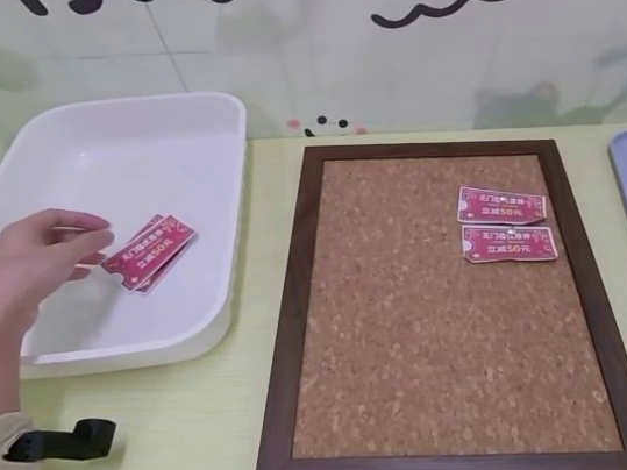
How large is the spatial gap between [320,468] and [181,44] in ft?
1.522

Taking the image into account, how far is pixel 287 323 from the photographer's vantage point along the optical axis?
0.500 metres

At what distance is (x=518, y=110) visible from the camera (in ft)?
2.009

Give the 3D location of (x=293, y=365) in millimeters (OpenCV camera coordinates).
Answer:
(-14, 120, 475)

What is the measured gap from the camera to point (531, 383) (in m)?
0.429

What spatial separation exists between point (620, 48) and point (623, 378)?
0.370 metres

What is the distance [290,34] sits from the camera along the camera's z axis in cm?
55.1

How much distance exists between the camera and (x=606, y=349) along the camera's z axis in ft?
1.422

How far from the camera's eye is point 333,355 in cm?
47.5

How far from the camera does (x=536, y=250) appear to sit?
50.2cm

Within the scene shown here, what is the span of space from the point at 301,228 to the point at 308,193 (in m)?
0.053

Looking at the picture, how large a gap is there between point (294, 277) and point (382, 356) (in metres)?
0.122

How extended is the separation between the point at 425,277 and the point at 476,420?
0.478 feet

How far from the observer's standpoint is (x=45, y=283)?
0.428 meters

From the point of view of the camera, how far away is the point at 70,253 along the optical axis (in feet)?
1.478

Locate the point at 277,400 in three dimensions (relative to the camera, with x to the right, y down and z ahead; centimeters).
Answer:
(-2.6, 14.5, 45.8)

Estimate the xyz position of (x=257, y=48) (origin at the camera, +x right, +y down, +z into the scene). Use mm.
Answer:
(-58, -219, 571)
